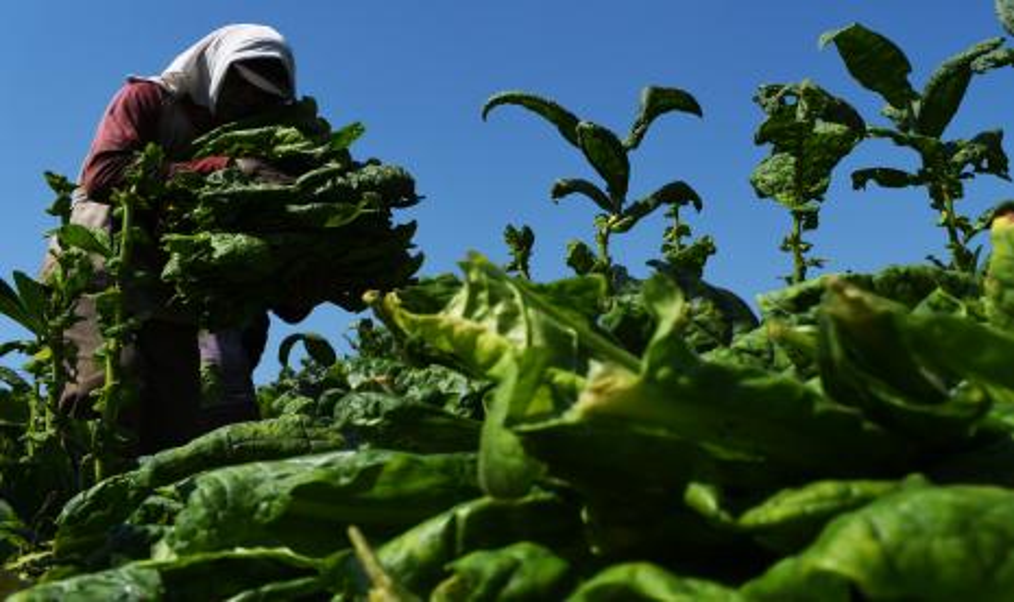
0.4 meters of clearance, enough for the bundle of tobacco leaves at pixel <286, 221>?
No.
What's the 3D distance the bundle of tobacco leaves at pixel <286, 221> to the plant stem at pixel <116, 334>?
0.64 meters.
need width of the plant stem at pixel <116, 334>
0.03 meters.
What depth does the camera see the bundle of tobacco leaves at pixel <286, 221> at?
4.68 meters.
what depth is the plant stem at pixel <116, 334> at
4.18 meters.
